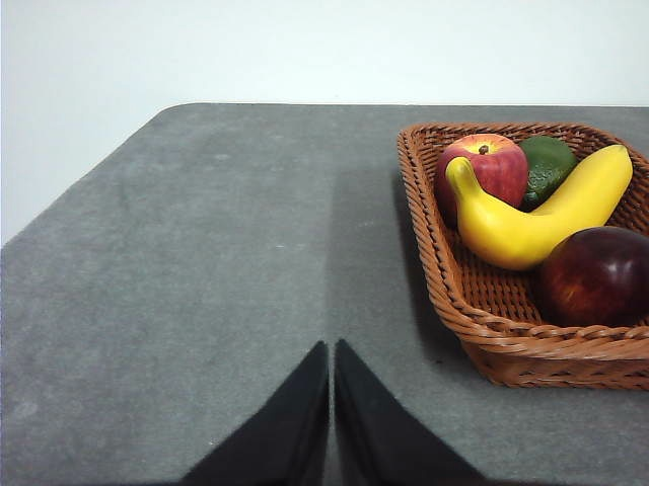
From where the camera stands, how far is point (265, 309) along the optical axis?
1.019 ft

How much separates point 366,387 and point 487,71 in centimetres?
67.6

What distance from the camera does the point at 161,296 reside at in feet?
1.053

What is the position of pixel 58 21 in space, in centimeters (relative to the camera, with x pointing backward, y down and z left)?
(-63.7, -30.8, 37.8)

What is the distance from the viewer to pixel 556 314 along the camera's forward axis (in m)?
0.274

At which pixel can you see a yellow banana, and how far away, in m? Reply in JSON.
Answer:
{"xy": [526, 224], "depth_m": 0.295}

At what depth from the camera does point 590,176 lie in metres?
0.343

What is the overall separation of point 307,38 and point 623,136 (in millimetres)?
434

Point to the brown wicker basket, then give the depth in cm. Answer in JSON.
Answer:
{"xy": [447, 285], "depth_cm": 23.3}

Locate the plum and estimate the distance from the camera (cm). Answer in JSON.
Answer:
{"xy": [595, 273], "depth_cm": 25.2}

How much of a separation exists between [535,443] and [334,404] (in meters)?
0.101

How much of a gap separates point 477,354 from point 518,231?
89 millimetres

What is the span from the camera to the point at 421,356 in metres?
0.275

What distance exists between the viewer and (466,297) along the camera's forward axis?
307mm

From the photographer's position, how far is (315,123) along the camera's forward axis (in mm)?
633

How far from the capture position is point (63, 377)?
0.262m

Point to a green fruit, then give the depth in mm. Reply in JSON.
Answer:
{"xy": [550, 161], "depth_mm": 371}

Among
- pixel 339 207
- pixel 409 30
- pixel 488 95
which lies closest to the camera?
pixel 339 207

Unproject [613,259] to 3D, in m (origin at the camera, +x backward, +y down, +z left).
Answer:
(-0.250, 0.009, -0.152)

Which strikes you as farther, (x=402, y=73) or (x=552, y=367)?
(x=402, y=73)

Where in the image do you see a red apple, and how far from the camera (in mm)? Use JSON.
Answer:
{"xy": [485, 167], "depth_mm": 331}

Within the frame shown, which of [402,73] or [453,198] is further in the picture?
[402,73]
